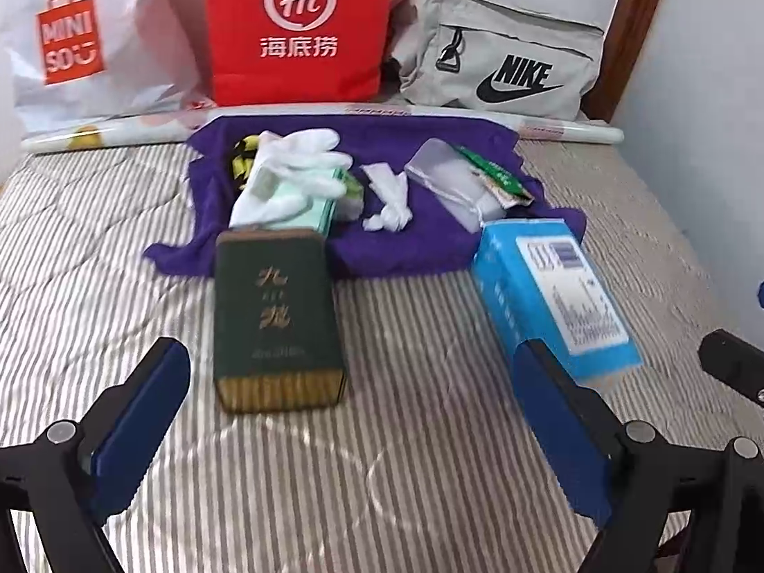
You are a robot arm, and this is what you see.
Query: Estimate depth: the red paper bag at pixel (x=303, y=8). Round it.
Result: 47 centimetres
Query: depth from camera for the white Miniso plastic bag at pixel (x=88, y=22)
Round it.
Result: 36 centimetres
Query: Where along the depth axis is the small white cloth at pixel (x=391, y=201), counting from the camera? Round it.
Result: 41 centimetres
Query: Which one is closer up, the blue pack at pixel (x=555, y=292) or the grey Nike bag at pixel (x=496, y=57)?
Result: the blue pack
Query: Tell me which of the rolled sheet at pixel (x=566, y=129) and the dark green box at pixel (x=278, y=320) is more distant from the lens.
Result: the rolled sheet
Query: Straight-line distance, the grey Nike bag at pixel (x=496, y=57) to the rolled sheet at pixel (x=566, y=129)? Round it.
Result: 16 centimetres
